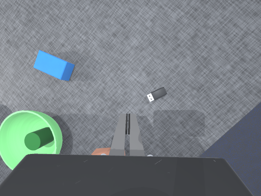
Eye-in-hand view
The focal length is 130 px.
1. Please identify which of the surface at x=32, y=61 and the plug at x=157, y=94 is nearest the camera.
The plug at x=157, y=94.
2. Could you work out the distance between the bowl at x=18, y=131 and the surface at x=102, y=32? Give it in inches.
10.4 inches.
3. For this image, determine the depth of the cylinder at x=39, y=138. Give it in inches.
9.1 inches.
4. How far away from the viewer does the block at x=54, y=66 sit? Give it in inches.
9.4 inches.
